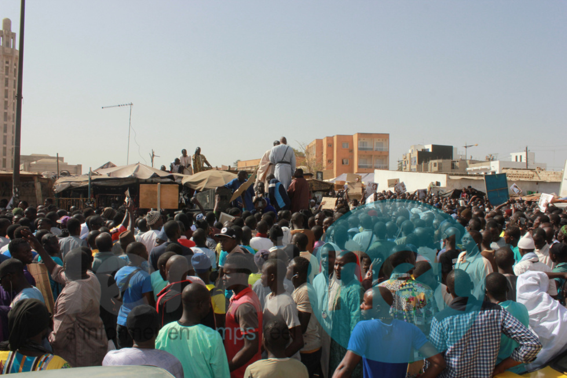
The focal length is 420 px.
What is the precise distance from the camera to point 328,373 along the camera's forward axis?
3.77 meters

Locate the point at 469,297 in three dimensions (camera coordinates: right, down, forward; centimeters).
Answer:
(140, 82, 317)

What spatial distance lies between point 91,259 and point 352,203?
10.5 m

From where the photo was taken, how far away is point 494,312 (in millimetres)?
3043

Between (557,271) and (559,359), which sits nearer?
(559,359)

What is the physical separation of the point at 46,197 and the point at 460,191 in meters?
21.6

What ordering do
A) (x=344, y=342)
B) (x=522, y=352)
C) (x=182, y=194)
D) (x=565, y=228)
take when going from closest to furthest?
(x=522, y=352) → (x=344, y=342) → (x=565, y=228) → (x=182, y=194)

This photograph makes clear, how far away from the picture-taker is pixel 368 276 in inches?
179

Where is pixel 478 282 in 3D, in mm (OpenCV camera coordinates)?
(2052, 980, 4430)

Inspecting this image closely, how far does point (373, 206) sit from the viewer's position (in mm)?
11086

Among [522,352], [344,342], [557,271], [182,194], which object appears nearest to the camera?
[522,352]

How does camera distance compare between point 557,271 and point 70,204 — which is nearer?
point 557,271

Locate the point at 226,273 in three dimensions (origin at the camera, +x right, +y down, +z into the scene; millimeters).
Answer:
(-475, 701, 3492)

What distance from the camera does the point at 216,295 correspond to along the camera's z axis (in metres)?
3.86

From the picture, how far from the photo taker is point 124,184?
551 inches

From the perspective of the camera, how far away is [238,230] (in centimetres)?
527

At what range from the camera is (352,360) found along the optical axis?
2.77 metres

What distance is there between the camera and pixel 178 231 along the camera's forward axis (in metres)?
5.01

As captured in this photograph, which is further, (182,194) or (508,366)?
(182,194)

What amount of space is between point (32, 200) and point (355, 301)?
1478 centimetres

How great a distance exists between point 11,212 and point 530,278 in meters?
9.96

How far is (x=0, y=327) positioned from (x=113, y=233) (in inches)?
130

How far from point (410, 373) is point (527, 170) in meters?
42.3
